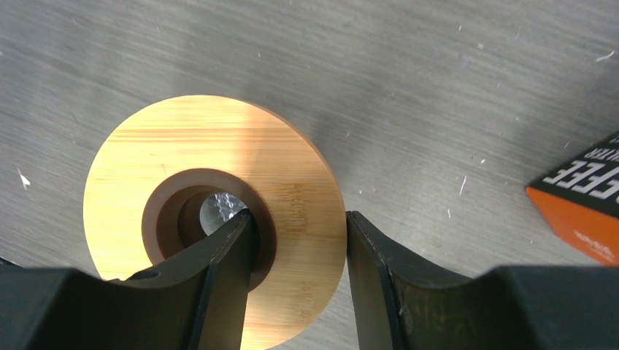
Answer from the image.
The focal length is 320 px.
**Pick the nearer of point (21,69) and point (150,208).**
Point (150,208)

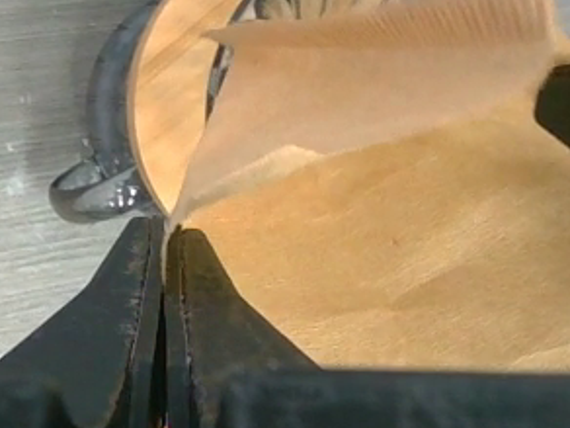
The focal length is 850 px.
**Pick the nearer of point (65,225) and point (233,307).**
Point (233,307)

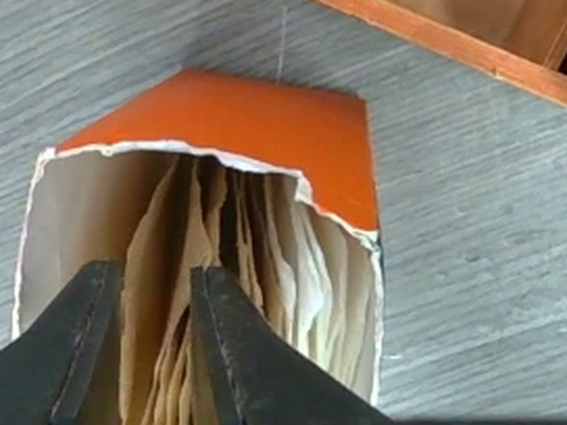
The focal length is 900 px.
**Pick the nearer of point (74,301) and point (515,169).**
Point (74,301)

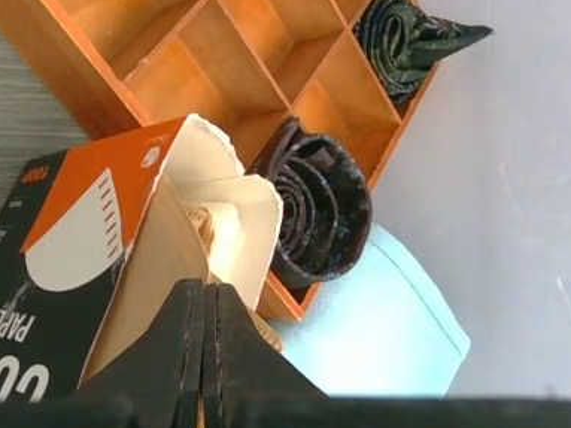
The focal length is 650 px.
**Pick the nearer of point (461,179) and point (38,8).**
Point (38,8)

